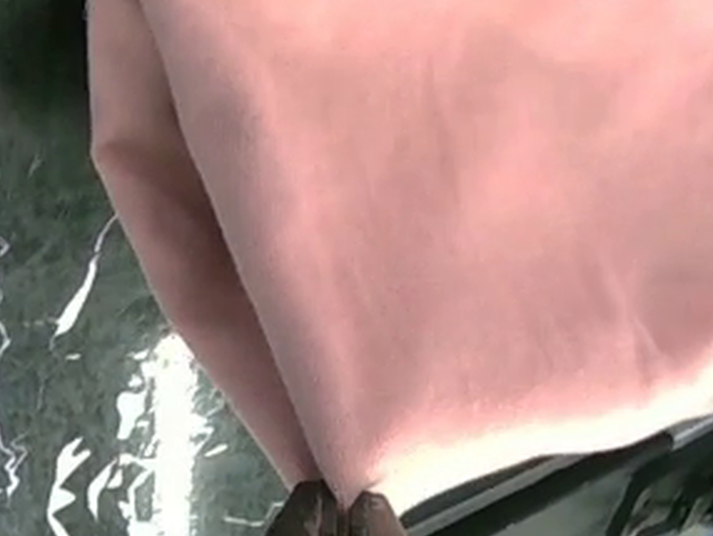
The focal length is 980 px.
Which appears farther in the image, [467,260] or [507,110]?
[507,110]

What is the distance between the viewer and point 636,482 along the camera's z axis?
0.464 metres

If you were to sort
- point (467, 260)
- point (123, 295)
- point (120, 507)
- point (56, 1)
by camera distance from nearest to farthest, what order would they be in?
point (56, 1) < point (467, 260) < point (123, 295) < point (120, 507)

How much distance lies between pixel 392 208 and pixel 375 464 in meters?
0.063

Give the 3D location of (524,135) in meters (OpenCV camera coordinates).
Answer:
(0.039, -0.030, 0.229)

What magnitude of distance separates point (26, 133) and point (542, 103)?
0.118 metres

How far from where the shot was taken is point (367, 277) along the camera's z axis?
0.574 ft

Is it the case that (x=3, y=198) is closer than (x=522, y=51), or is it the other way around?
(x=3, y=198)

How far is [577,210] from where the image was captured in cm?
23.0

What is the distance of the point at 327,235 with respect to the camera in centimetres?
17.3

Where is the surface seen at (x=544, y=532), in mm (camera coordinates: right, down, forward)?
(86, 120, 432)

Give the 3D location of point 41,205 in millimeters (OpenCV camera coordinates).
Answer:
(-63, -12, 195)

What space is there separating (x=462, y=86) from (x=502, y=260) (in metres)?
0.042

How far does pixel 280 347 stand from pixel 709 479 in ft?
1.369

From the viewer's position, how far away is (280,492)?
0.295 metres

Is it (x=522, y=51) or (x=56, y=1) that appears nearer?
(x=56, y=1)

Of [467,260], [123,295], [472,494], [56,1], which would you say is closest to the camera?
[56,1]

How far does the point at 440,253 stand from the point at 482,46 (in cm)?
5.8

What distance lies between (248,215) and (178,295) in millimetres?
20

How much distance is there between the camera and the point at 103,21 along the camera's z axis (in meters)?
0.174

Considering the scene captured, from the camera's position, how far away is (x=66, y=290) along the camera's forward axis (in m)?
0.208

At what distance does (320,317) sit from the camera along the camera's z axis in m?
0.158

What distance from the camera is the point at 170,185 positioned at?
178 millimetres
